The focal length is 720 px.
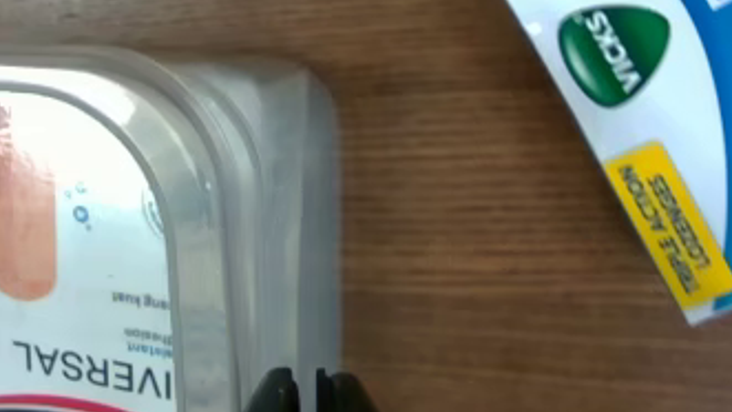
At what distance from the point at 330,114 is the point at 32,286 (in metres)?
0.081

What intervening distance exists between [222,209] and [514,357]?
0.082 meters

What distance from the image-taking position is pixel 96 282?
15.8 cm

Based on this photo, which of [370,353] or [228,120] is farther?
[370,353]

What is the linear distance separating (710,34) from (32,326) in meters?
0.155

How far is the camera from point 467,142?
17.5 centimetres

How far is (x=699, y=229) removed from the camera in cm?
14.1

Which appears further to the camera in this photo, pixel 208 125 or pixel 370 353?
pixel 370 353

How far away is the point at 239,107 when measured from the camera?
17.4 centimetres

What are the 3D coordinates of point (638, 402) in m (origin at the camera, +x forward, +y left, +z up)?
(0.184, -0.066, -0.047)

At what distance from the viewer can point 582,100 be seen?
0.456 ft

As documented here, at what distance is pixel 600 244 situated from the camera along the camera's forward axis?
17.5cm

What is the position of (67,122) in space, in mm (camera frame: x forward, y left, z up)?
(151, 65, 18)

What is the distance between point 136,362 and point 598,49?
4.62 inches

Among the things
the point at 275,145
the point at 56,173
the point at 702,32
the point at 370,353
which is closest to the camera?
the point at 702,32

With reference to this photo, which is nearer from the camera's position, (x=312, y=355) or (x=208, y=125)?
(x=208, y=125)

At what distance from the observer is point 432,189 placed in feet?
0.591

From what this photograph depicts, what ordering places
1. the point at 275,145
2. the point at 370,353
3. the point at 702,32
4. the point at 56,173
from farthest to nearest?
the point at 370,353, the point at 275,145, the point at 56,173, the point at 702,32

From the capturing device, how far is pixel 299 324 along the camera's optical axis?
0.189m

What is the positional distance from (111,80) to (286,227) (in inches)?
2.24

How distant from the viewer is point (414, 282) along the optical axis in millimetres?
188

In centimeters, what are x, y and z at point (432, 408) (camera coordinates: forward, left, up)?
(19.7, -1.7, -5.3)
